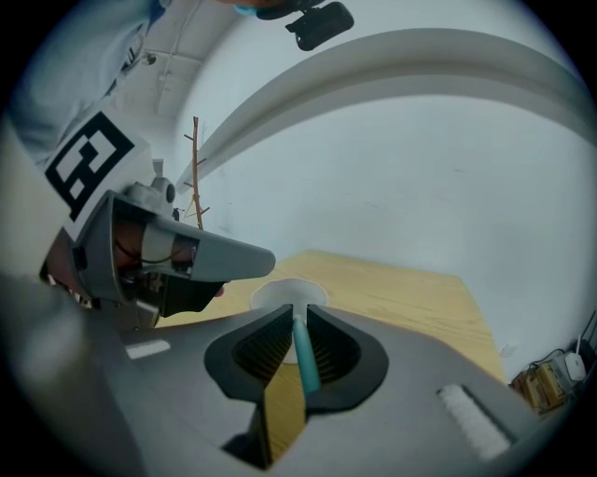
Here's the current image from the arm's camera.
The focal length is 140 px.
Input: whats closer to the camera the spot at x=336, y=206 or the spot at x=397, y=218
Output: the spot at x=397, y=218
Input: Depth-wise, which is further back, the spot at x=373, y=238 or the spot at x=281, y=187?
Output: the spot at x=281, y=187
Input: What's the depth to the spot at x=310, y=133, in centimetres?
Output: 51.8 cm
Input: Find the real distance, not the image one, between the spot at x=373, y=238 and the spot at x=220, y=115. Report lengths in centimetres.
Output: 109.1 cm
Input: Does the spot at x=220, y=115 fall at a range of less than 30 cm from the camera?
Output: no
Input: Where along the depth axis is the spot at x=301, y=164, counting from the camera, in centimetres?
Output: 57.7 cm
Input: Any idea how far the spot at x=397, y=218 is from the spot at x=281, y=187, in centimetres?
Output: 52.6 cm
